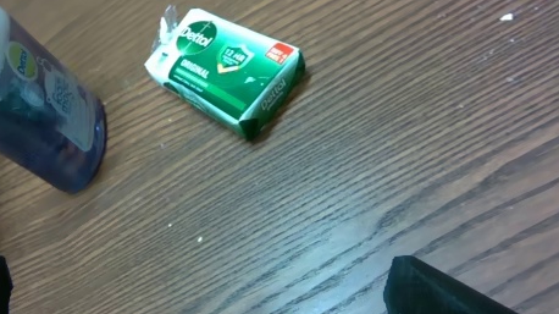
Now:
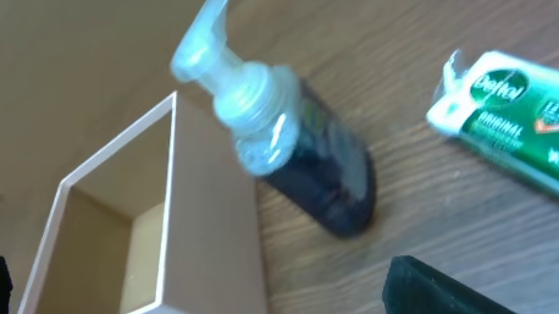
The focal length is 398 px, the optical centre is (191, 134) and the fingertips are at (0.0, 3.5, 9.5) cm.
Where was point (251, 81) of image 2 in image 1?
out of view
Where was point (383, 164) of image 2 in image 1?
[114, 116]
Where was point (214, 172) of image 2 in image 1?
out of view
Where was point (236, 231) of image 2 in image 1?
out of view
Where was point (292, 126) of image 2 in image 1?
out of view
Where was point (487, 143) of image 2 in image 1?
[185, 86]
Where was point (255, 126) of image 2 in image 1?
out of view
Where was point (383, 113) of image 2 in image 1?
[119, 68]
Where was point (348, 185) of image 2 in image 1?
[71, 136]
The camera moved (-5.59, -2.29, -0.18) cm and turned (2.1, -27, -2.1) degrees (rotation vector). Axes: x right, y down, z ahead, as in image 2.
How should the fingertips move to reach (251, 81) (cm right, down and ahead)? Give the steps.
In image 1: out of view, so can't triangulate
Depth ≈ 22.5 cm
Right of the camera = (x - centre x) * depth / focal length = (251 - 191) * 22.5 / 398 = 3.4 cm
Down from the camera = (y - centre y) * depth / focal length = (81 - 134) * 22.5 / 398 = -3.0 cm
From the fingertips = (right, down, depth) - fingertips = (3.4, -3.0, 22.5) - (0.0, 3.5, 9.5) = (3.4, -6.5, 13.0) cm
Between the fingers? no
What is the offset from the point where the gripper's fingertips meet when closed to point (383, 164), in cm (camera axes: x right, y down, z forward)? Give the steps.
In image 1: (114, 116)
Lens distortion: small
Without the rotation = (114, 116) rotated by (-2.1, 27, 2.1) degrees = (306, 131)
Parallax in x = 306 - 383 = -77 px
Pixels from centre = 306 - 191 = 115 px
Depth = (focal length * move right - pixels from centre * move ahead) / parallax = (398 * (-5.59) - 115 * (-0.18)) / (-77) = (-2224.82 - (-20.7)) / (-77) = -2204.12 / (-77) = 28.6 cm
Right of the camera = (x - centre x) * depth / focal length = (383 - 191) * 28.6 / 398 = 13.8 cm
Down from the camera = (y - centre y) * depth / focal length = (164 - 134) * 28.6 / 398 = 2.2 cm
From the fingertips = (right, down, depth) - fingertips = (13.8, 2.2, 28.6) - (0.0, 3.5, 9.5) = (13.8, -1.3, 19.1) cm
Between the fingers? no
